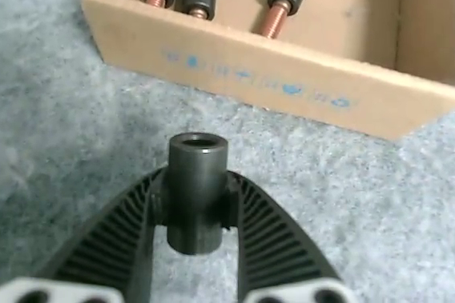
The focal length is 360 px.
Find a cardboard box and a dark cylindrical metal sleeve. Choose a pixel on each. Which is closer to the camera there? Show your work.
Cardboard box: at (390, 15), depth: about 20.9 cm
Dark cylindrical metal sleeve: at (195, 178), depth: about 11.0 cm
Compare the depths: 11.0 < 20.9
Closer to the camera: dark cylindrical metal sleeve
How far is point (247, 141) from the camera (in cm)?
17.2
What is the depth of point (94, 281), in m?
0.08
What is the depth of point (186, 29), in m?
0.14
